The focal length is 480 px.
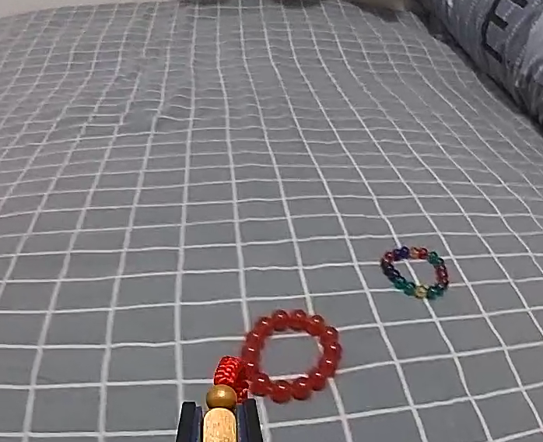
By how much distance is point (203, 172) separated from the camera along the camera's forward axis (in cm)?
53.0

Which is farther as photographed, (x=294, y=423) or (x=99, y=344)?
(x=99, y=344)

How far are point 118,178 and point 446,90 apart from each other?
0.65 m

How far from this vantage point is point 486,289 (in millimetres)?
391

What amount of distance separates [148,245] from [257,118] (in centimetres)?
32.4

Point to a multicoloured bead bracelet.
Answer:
(413, 274)

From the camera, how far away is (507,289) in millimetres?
395

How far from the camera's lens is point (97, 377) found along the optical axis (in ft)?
0.94

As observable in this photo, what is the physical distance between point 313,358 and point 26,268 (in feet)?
0.82

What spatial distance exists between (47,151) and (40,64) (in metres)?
0.38

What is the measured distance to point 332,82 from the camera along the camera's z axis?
0.82 metres

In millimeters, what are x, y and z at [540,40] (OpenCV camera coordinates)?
(475, -335, 707)

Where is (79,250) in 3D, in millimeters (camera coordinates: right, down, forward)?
(-168, 22, 399)

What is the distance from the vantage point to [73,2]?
104.4cm

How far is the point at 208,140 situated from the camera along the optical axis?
60.1 cm

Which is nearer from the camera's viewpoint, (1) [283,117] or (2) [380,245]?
(2) [380,245]

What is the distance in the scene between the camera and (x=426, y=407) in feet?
0.95

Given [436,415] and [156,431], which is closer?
[156,431]

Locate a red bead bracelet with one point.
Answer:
[291,367]
